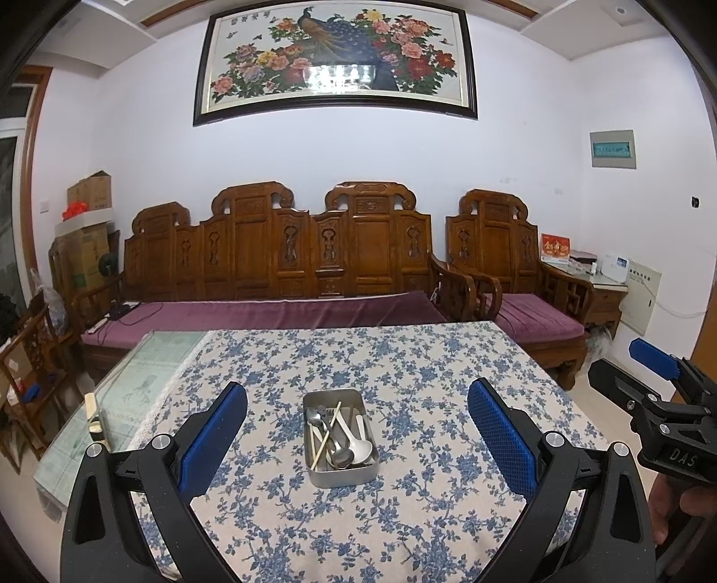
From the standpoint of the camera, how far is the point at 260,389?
636 mm

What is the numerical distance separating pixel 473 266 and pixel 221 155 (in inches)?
67.40

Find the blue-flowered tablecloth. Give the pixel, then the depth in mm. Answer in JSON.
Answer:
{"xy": [403, 358], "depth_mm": 774}

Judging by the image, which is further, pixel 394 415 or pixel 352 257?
pixel 352 257

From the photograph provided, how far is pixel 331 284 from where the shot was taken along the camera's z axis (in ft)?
5.089

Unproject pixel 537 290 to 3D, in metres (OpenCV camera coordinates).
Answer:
(1.218, -0.098, 1.582)

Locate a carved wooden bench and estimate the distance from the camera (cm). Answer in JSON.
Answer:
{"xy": [278, 268], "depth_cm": 152.8}

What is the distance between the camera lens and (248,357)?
2.522 feet

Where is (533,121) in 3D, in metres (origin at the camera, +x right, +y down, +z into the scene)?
(1.253, -1.310, 1.333)

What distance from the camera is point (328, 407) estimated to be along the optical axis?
1.896 ft

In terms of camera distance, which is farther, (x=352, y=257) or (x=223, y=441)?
(x=352, y=257)

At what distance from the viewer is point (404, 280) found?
1.573 m

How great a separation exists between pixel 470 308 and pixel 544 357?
53.3 cm

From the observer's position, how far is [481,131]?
1.381 meters

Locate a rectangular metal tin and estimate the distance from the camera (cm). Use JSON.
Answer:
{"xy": [323, 476], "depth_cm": 37.5}

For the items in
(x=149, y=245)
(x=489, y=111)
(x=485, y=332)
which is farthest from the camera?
(x=149, y=245)

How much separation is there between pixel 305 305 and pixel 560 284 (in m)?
1.521

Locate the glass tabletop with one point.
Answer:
(134, 381)

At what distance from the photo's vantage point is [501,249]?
1.578m

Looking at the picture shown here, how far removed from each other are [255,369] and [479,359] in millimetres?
644

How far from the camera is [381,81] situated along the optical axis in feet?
4.096
